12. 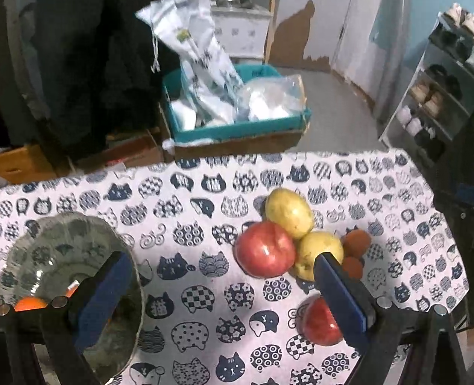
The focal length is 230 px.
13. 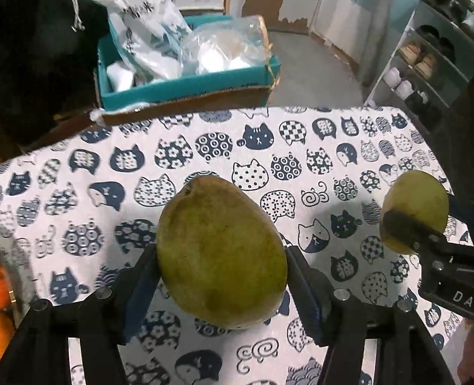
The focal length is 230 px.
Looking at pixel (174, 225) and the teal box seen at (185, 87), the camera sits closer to pixel (174, 225).
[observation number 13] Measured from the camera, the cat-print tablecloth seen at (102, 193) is 20.3 centimeters away.
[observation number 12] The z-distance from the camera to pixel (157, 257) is 27.6 centimeters.
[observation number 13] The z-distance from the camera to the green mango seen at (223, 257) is 8.4 centimeters.
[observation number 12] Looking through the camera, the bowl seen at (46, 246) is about 26.8 centimeters away.
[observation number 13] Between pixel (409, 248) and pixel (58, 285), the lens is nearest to pixel (409, 248).
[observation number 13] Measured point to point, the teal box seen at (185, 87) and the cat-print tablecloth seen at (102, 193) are 24.9 centimeters apart.
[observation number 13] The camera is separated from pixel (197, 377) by 14.9 centimeters.
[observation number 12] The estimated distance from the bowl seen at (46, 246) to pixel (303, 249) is 38.8 centimeters.
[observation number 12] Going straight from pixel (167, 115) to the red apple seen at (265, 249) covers 41.0 centimeters.
